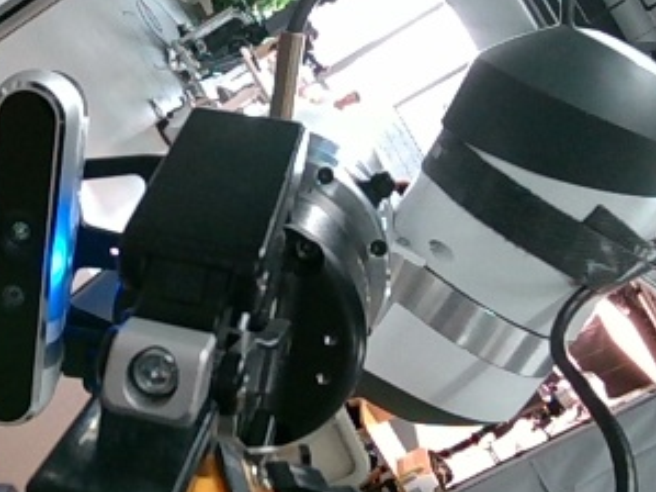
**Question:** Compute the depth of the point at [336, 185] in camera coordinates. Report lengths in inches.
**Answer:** 11.5 inches

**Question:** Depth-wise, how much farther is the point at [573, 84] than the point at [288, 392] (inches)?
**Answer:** 3.7 inches

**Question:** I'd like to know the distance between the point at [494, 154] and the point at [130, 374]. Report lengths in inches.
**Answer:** 9.7 inches

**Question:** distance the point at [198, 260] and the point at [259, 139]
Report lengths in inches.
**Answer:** 1.6 inches

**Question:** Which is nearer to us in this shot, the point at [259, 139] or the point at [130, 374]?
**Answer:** the point at [130, 374]

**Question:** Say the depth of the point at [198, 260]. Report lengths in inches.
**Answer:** 6.3 inches

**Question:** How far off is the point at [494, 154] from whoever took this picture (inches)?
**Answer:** 14.2 inches

